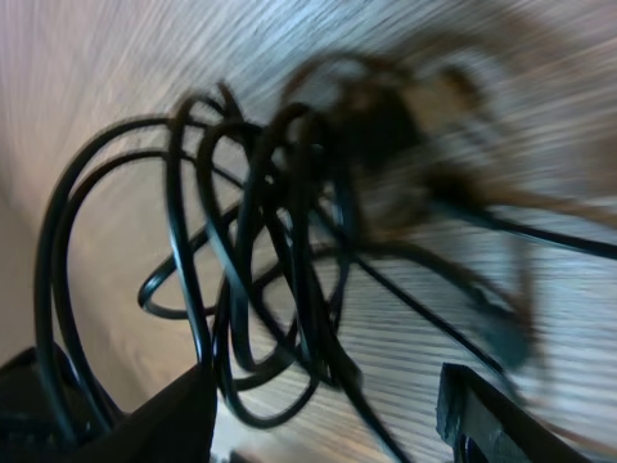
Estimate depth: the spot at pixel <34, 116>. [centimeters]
I'd estimate 38.9 centimeters.
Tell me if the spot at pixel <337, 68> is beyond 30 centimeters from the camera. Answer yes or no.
no
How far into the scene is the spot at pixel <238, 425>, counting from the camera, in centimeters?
44.8 centimeters, roughly.
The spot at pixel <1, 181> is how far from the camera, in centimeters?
Approximately 71.8 centimeters.
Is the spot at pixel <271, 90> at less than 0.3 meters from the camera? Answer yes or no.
yes
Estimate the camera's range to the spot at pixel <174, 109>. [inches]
That's 8.2 inches.
